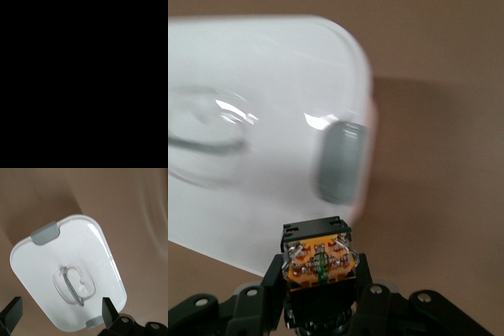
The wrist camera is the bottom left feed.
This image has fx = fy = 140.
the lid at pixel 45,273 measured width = 23.6 cm
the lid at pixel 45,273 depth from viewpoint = 34.3 cm
